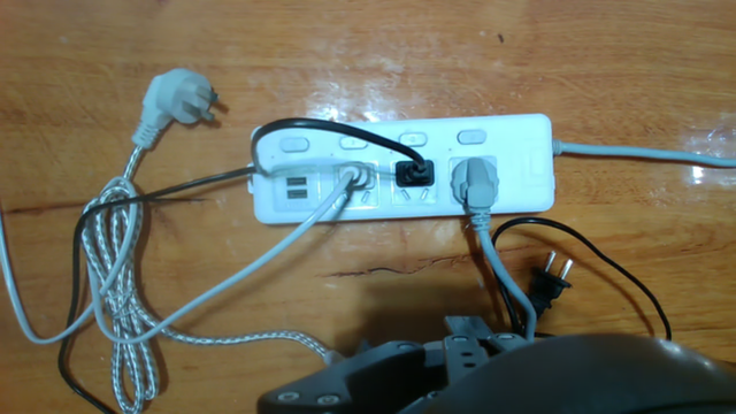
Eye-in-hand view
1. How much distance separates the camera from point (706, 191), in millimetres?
Estimated at 404 millimetres.
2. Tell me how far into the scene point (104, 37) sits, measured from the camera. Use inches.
Close to 15.7 inches.
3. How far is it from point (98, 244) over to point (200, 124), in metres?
0.114 metres
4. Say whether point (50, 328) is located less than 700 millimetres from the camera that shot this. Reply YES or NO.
YES
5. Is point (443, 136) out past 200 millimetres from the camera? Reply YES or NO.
YES
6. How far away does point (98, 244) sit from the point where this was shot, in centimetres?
Maybe 38.1 centimetres.
